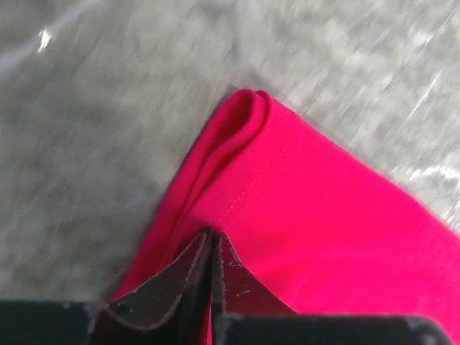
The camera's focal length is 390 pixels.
Looking at the image, does the hemmed red cloth @ (338,241) sit to the right of the end effector? Yes or no?
=> yes
What is the projected distance from the fingertips to the hemmed red cloth @ (338,241) along the approach direction? [inches] Use a full sentence.
=> Counting only the direction the gripper points, the hemmed red cloth @ (338,241) is ahead of the jaw tips by 0.9 inches.
